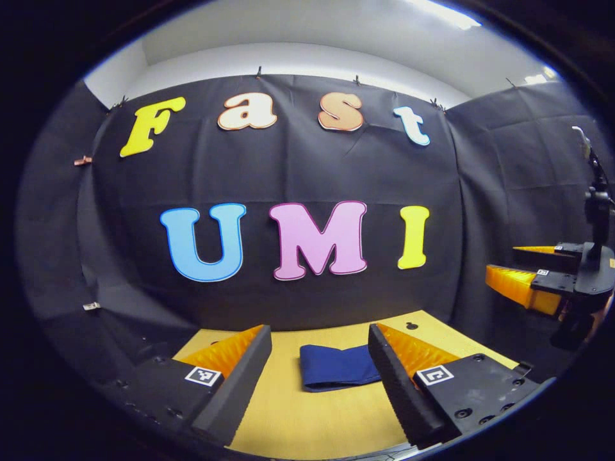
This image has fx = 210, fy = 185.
The point at x=441, y=125 is at a depth of 84.4 cm.
From the viewpoint of this photo, the point at x=174, y=295 is 72.7 cm away.
The z-distance from the camera to the point at x=366, y=302 is 81.9 cm.
